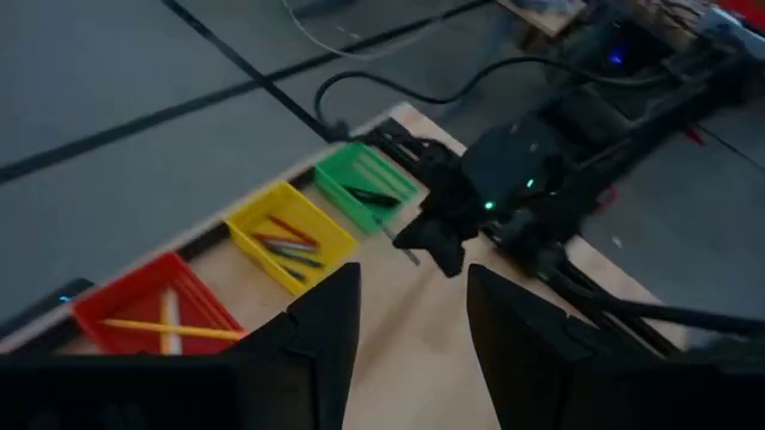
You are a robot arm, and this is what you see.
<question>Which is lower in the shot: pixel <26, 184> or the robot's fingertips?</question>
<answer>the robot's fingertips</answer>
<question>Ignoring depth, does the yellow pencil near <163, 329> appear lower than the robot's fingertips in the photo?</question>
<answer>yes</answer>
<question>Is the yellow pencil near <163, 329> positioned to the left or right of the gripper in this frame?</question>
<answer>left</answer>
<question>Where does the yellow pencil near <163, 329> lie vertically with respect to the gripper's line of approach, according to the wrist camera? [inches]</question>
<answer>8.0 down</answer>
